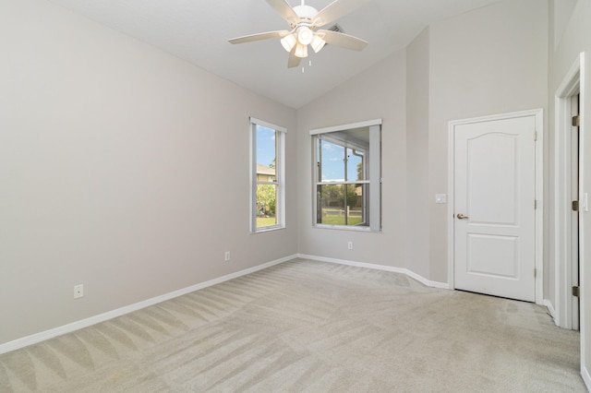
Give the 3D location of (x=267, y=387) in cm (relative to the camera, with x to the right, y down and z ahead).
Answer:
(-18, 122, 181)

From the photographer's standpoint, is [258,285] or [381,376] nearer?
[381,376]

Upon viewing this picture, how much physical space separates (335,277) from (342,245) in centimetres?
90

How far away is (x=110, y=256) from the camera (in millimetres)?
2857

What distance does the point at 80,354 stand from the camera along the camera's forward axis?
7.25 feet

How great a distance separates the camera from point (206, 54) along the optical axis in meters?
3.53

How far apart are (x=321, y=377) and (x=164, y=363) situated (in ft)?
3.76

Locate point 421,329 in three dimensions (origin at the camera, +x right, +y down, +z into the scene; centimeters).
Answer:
(115, 121, 259)

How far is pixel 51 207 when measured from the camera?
2490mm

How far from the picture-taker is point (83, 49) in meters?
2.69

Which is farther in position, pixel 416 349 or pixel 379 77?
pixel 379 77

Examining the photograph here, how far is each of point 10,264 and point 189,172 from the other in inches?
72.9

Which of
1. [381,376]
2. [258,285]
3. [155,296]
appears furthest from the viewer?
[258,285]

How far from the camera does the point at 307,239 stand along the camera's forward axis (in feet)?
17.9

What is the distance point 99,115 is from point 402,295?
3849 mm

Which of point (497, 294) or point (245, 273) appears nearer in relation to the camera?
point (497, 294)

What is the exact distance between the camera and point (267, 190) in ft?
16.6

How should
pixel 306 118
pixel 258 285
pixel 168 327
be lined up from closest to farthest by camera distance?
pixel 168 327, pixel 258 285, pixel 306 118

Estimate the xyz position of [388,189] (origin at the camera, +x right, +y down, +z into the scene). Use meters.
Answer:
(1.49, -0.11, 4.57)

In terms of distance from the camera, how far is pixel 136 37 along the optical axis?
3045 millimetres

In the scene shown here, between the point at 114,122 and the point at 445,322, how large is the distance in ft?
12.6

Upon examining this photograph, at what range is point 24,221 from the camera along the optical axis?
7.70 ft

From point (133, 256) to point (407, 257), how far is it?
12.2 ft
